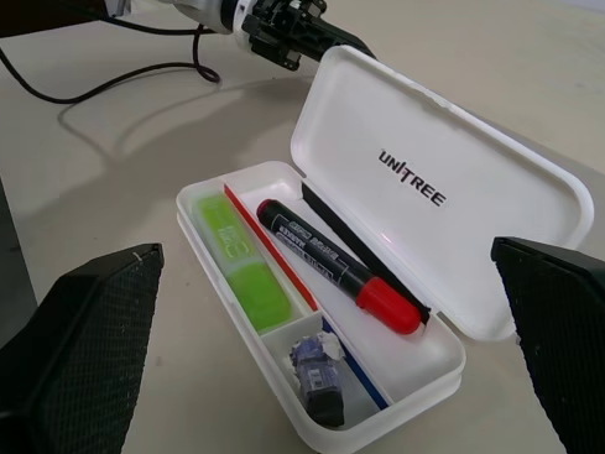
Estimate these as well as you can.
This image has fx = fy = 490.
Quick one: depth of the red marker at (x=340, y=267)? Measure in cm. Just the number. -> 26.6
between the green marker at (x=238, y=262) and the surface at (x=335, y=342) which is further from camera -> green marker at (x=238, y=262)
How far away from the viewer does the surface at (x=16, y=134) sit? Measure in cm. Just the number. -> 41.8
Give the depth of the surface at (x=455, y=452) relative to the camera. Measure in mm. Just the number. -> 213
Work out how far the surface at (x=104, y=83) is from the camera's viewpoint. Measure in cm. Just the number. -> 49.4
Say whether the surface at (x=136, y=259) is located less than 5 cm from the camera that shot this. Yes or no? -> No
